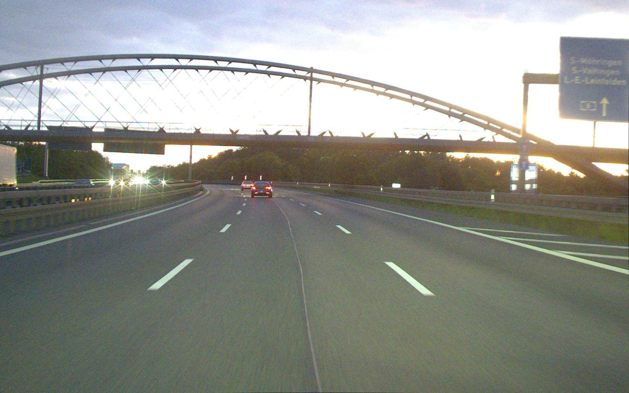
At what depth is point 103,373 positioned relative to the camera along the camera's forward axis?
8.85 meters

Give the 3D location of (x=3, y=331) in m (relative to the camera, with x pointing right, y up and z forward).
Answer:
(-3.13, -1.40, 11.35)

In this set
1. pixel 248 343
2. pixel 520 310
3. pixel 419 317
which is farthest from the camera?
pixel 520 310

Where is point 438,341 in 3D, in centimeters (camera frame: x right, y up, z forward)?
(120, -141, 1069)

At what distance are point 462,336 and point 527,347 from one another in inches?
34.7

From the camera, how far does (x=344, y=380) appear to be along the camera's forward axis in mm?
8658

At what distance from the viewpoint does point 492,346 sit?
1035 cm

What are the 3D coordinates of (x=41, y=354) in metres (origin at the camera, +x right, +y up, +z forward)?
(-2.36, -1.41, 9.80)

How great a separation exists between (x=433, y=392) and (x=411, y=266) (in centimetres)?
1189

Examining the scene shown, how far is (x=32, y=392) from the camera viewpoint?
8.06 m

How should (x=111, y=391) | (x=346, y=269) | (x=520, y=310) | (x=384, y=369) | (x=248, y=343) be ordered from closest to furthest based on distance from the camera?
(x=111, y=391) → (x=384, y=369) → (x=248, y=343) → (x=520, y=310) → (x=346, y=269)

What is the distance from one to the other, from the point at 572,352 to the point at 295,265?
1037 centimetres

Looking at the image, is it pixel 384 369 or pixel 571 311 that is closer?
pixel 384 369

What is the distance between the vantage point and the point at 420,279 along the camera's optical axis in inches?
679

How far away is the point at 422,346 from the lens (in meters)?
10.4

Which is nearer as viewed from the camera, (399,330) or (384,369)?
(384,369)

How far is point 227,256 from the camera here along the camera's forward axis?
2221 centimetres

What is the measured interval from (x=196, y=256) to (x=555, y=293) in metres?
8.86

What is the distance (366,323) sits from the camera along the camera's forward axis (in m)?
12.1

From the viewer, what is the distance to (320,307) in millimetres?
13655

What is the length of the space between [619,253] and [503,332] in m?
13.6

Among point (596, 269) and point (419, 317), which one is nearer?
point (419, 317)

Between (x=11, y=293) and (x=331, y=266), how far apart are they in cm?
641
